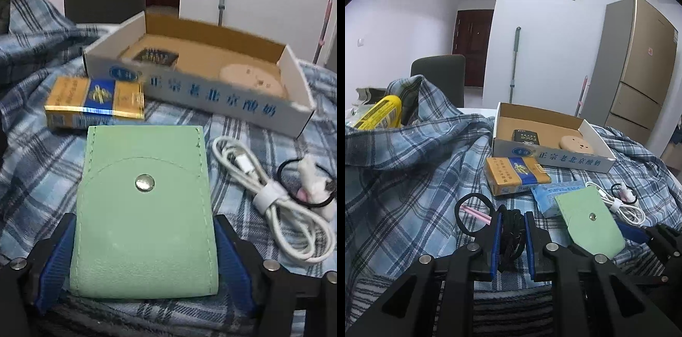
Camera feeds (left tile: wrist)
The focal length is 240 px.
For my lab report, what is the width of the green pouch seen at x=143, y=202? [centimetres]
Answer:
It's about 6.9 cm across.
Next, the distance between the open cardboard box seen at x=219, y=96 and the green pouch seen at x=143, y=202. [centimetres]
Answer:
About 14.1 cm, straight-line.
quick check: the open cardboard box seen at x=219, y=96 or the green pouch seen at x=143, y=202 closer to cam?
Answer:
That's the green pouch.
